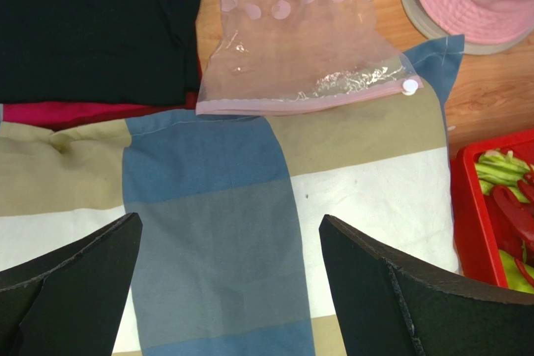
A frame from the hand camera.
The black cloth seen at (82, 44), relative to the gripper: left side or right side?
left
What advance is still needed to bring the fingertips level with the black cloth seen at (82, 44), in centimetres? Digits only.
32.9
